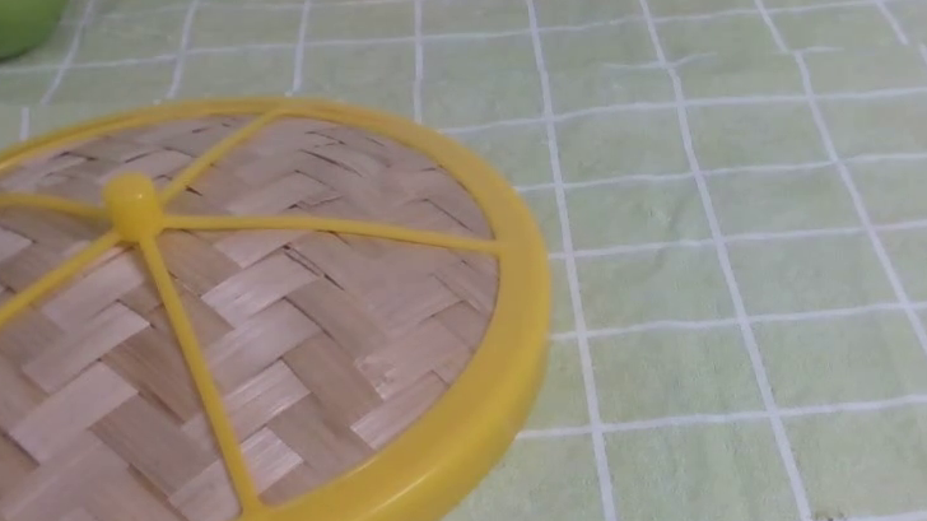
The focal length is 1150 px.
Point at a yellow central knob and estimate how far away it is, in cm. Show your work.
Location: (131, 192)
Edges: (121, 175), (147, 238)
Span in pixels = sqrt((147 - 121)^2 + (238 - 175)^2) = 68 px
Real span ≈ 1.9 cm
Distance = focal length * real span / span in pixels = 1150 * 1.9 / 68 = 32.1 cm
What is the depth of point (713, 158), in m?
0.410
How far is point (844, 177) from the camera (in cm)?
39.7
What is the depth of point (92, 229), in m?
0.338
